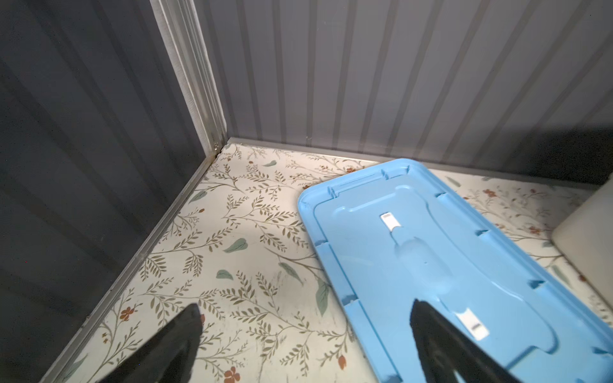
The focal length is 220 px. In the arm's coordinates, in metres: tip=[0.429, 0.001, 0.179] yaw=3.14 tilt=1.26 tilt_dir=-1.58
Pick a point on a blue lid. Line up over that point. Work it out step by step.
Blue lid: at (431, 259)
Spot straight below the gripper: (302, 376)
Gap right in the image ~ 0.169 m
Gap up in the image ~ 0.110 m
Image right, in the arm's axes = (cos(yaw), sin(yaw)) = (cos(3.14), sin(3.14)) = (-1.000, 0.002)
Image up, in the arm's axes = (-sin(yaw), cos(yaw)) = (-0.002, -1.000)
Move = gap right * image right + gap up * image up = 0.169 * (-1.000, 0.002) + 0.110 * (-0.002, -1.000) = (-0.169, -0.110) m
Target = tip + move = (0.429, 0.001) + (-0.169, -0.110) = (0.260, -0.109) m
Distance to move = sqrt((-0.169)**2 + (-0.110)**2) = 0.202 m
Lined up already (within 0.02 m)? 0.202 >= 0.02, so no
